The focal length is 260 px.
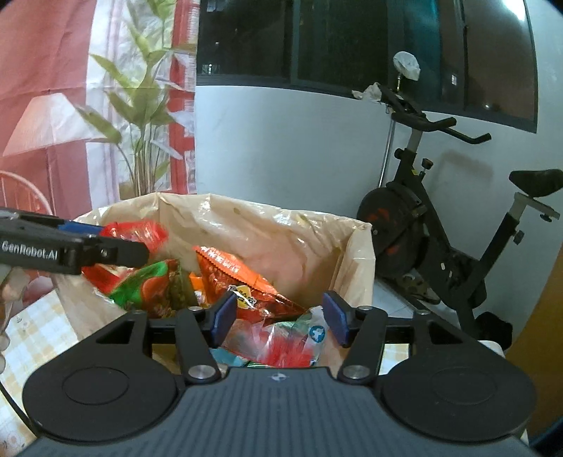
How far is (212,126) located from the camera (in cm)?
104.0

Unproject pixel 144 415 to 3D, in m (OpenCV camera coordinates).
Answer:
(-0.028, 0.036, 0.039)

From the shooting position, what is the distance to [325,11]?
1.10m

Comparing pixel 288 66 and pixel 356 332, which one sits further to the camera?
pixel 288 66

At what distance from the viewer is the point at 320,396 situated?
49 mm

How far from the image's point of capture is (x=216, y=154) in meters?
1.10

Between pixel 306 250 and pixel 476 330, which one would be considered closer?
pixel 306 250

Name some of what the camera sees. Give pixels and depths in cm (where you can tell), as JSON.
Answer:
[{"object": "green packet", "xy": [151, 285]}, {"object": "yellow logo", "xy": [245, 295]}, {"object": "exercise bike", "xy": [440, 246], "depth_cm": 91.8}, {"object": "blurred red packet", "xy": [137, 229]}, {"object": "beige plastic bag", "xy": [282, 232], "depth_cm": 28.8}, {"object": "leafy plant", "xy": [141, 123], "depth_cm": 59.3}]

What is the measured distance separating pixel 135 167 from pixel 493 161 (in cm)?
137.3

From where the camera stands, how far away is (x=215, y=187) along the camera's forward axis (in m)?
1.16

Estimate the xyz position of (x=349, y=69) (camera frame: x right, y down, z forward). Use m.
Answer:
(0.404, -0.978, 1.292)

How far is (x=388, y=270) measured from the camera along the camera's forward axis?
4.188ft

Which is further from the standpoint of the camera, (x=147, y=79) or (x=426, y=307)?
(x=426, y=307)

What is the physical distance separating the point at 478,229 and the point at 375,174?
27.82 inches

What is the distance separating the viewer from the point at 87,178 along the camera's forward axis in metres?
0.50

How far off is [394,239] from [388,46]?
4.143 ft

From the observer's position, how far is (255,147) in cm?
116.5

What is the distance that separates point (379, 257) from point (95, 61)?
142.0cm
